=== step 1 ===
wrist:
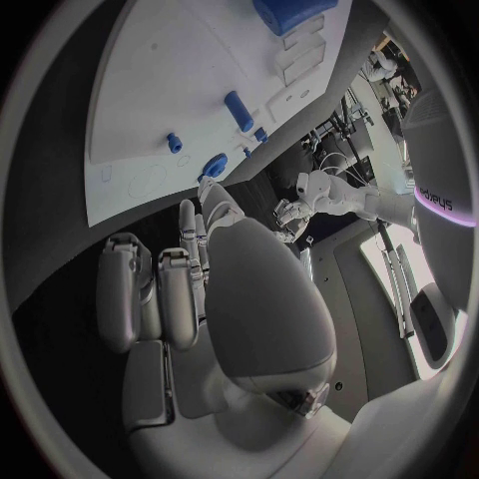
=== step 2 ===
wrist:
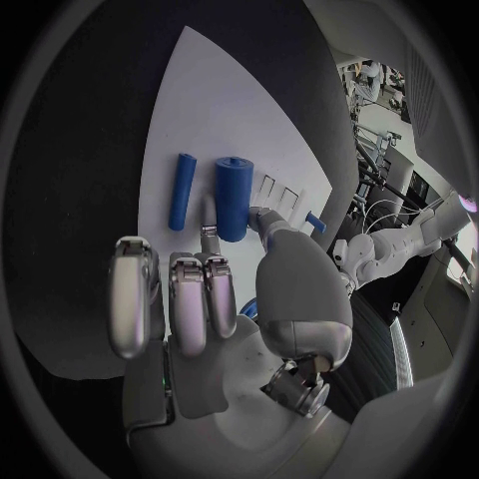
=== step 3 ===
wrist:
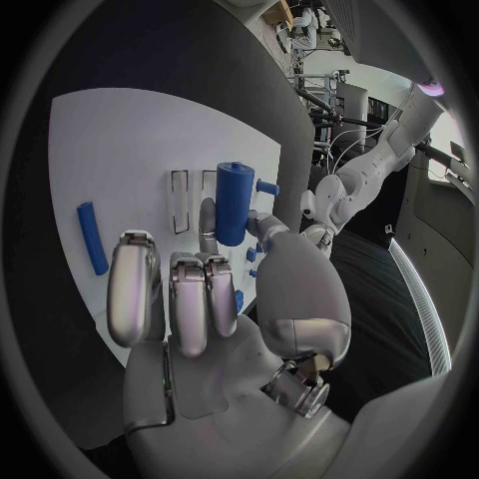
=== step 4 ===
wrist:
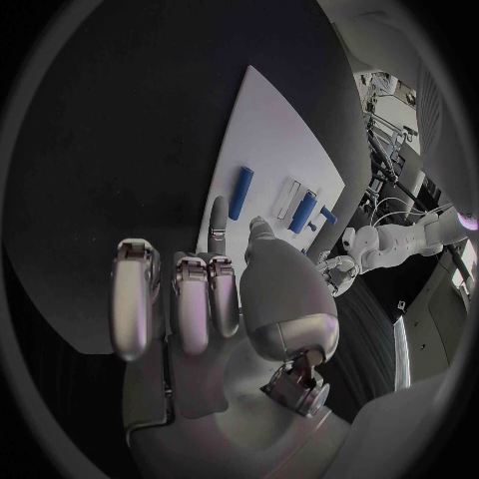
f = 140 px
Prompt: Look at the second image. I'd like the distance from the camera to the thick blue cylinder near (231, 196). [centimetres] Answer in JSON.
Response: {"estimate_cm": 11.0}

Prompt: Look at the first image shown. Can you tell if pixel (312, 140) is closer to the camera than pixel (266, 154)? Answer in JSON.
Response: {"estimate": false}

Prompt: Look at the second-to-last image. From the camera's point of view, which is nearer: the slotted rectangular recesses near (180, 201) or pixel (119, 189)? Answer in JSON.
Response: {"estimate": "pixel (119, 189)"}

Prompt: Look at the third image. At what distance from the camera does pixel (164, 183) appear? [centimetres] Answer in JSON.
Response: {"estimate_cm": 12.3}

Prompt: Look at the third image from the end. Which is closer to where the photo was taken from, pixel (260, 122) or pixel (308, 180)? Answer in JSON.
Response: {"estimate": "pixel (260, 122)"}

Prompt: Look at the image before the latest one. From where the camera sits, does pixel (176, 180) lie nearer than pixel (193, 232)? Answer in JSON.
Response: {"estimate": true}

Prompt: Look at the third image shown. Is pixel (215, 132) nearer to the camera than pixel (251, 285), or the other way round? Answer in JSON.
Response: {"estimate": "pixel (215, 132)"}

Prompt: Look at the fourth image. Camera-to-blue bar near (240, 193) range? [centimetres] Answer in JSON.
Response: {"estimate_cm": 14.2}

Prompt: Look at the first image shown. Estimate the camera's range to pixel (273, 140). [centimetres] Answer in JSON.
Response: {"estimate_cm": 39.4}

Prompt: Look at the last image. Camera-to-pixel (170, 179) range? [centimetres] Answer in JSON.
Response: {"estimate_cm": 11.5}

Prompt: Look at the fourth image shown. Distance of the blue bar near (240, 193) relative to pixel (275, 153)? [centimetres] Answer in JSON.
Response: {"estimate_cm": 6.3}

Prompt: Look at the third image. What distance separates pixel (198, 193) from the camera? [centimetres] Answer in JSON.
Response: {"estimate_cm": 14.3}

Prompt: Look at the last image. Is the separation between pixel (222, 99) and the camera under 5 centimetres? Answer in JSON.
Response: {"estimate": false}

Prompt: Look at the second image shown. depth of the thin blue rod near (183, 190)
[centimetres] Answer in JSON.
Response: {"estimate_cm": 9.5}

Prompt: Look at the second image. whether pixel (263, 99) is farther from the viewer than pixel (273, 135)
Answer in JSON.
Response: {"estimate": false}

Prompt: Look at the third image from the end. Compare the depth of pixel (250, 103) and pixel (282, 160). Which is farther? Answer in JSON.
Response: {"estimate": "pixel (282, 160)"}

